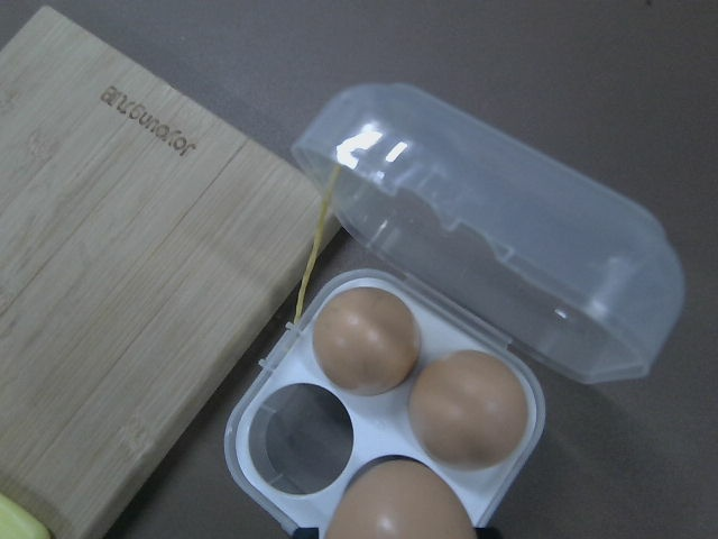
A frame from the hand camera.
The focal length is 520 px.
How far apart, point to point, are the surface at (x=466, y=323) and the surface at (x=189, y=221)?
148 millimetres
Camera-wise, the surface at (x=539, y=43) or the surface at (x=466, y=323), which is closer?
the surface at (x=466, y=323)
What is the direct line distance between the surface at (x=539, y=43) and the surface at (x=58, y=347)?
296 millimetres
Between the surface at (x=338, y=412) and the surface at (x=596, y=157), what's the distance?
178 millimetres
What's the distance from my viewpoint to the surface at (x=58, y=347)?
255 millimetres
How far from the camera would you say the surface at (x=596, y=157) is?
260 millimetres
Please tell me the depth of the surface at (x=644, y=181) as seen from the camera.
253 millimetres
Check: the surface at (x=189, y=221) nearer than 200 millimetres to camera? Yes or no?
no
